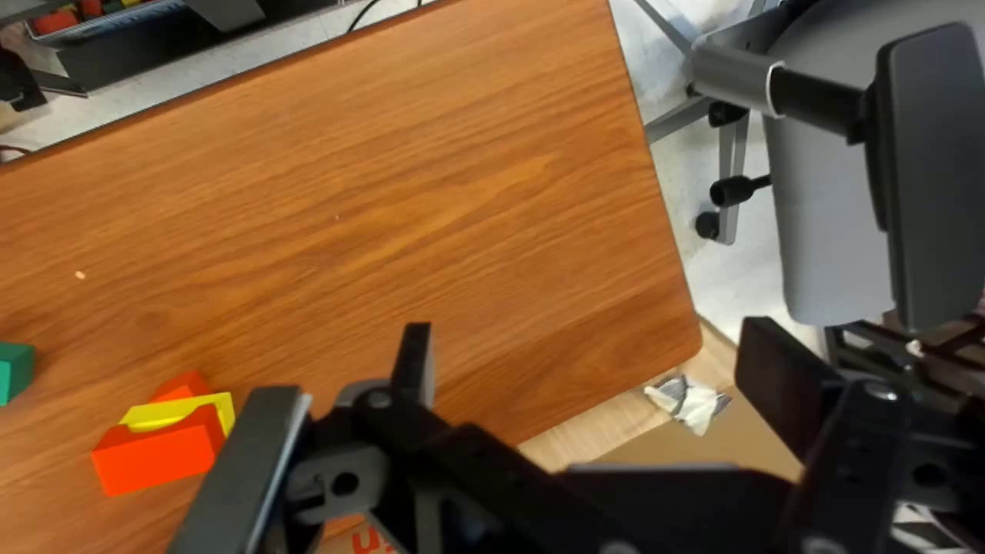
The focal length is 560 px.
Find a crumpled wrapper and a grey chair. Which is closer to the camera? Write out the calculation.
Crumpled wrapper: at (687, 402), depth ≈ 47.8 cm
Grey chair: at (839, 178), depth ≈ 71.1 cm
Depths: 47.8 < 71.1
Closer: crumpled wrapper
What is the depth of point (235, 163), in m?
0.369
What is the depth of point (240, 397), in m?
0.410
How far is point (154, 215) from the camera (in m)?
0.366
